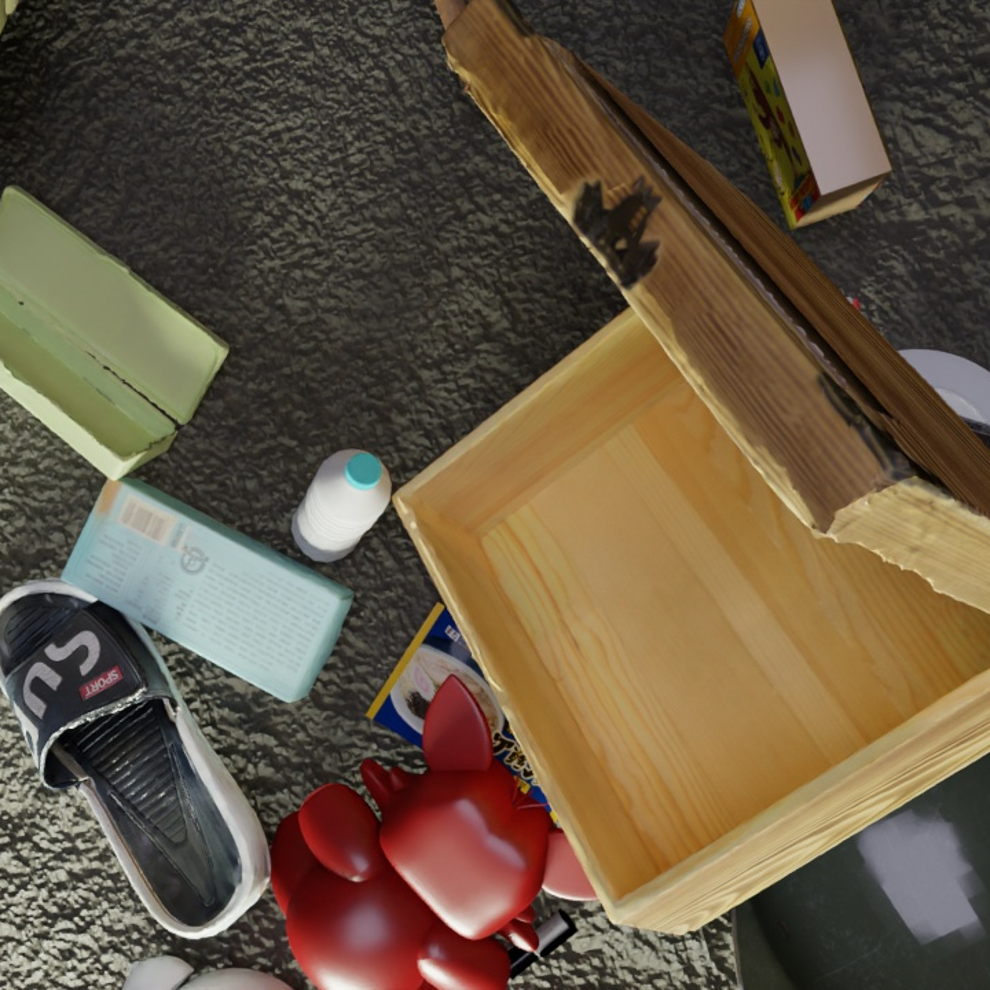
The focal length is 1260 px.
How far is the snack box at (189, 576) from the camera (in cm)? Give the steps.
Edges: (85, 523), (330, 654)
Real size: about 17.7 cm
Size in the image = sqrt((330 - 85)^2 + (654 - 523)^2) = 278 px
Distance = focal length * real size / size in the image = 1260 * 17.7 / 278 = 80.2 cm
